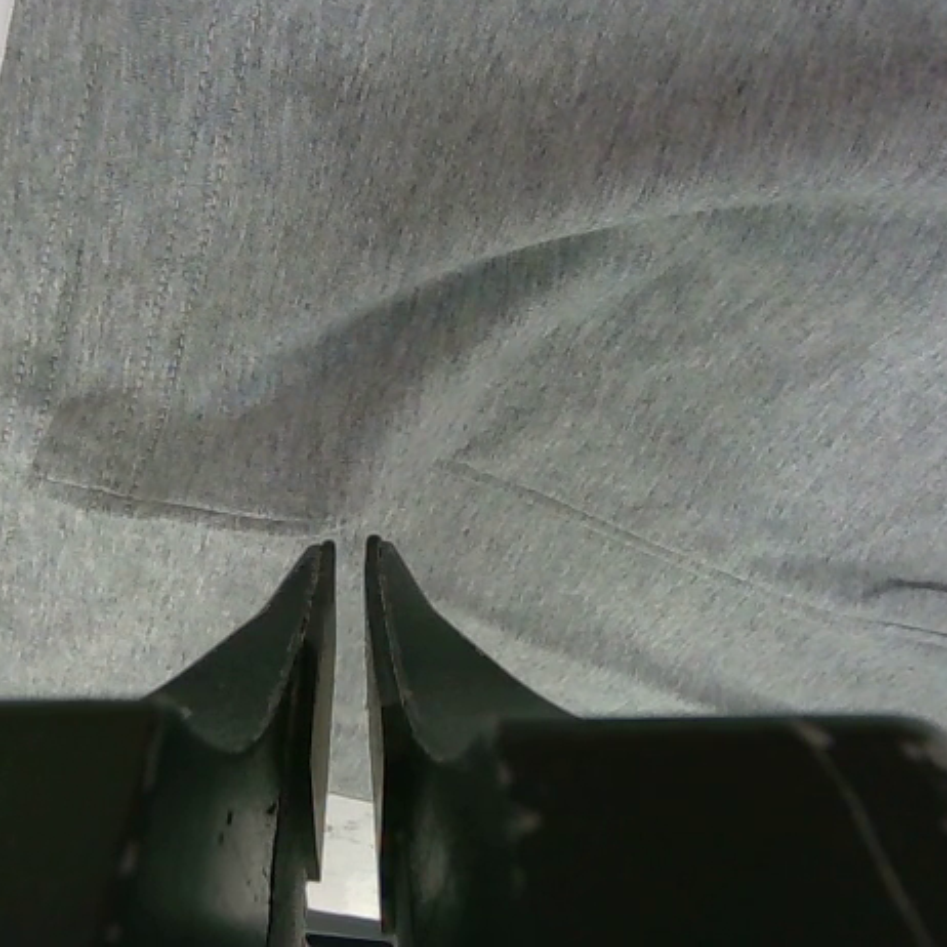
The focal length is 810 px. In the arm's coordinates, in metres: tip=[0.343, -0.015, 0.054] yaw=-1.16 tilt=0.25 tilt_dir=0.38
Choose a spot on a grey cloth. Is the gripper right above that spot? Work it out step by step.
Grey cloth: pixel (579, 279)
Where the gripper would land: (346, 462)
Offset right in the image ≈ 0.044 m
Offset up in the image ≈ 0.040 m
Image right, in the arm's axes = (cos(yaw), sin(yaw)) = (cos(-1.16), sin(-1.16)) = (0.399, -0.917)
Image up, in the arm's axes = (-sin(yaw), cos(yaw)) = (0.917, 0.399)
Move = offset right * image right + offset up * image up = 0.044 * (0.399, -0.917) + 0.040 * (0.917, 0.399) = (0.054, -0.024) m
Target = tip + move = (0.343, -0.015) + (0.054, -0.024) = (0.397, -0.039) m
Length of the move = sqrt(0.054^2 + (-0.024)^2) = 0.059 m
Lined up (within 0.02 m)? 0.059 >= 0.02, so no
